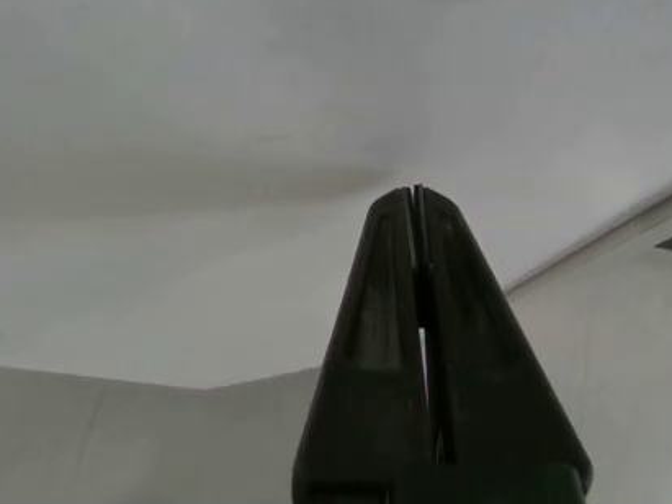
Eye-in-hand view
As the crow flies, the surface at <249, 470> to the surface at <36, 424> is 35 cm.
From the lens, the surface at <247, 486> is about 86 cm away.
Relative to the camera, the surface at <36, 424> sits at a depth of 90 cm.
The surface at <246, 403> has a depth from the camera of 90 cm.
